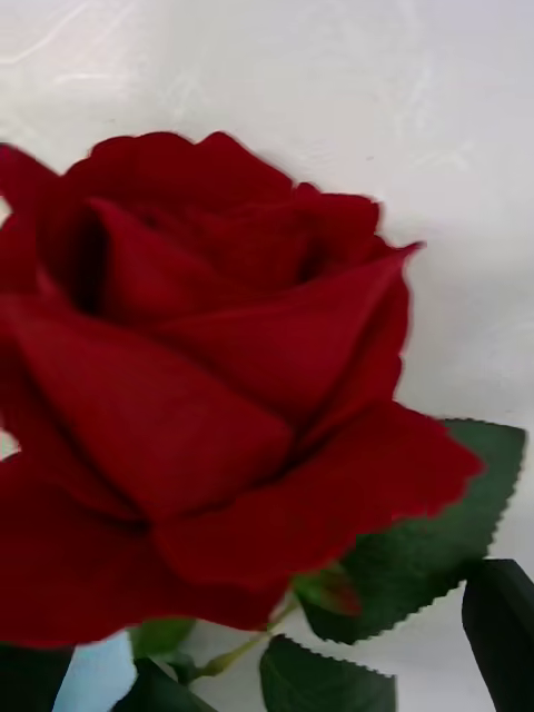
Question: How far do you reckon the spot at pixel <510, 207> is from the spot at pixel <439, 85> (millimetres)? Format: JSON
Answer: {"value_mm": 29}

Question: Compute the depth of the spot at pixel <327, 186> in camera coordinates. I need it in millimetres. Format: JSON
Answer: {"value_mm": 96}

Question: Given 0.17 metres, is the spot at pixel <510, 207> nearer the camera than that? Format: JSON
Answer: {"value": true}

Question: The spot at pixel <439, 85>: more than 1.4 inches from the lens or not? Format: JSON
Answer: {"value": true}

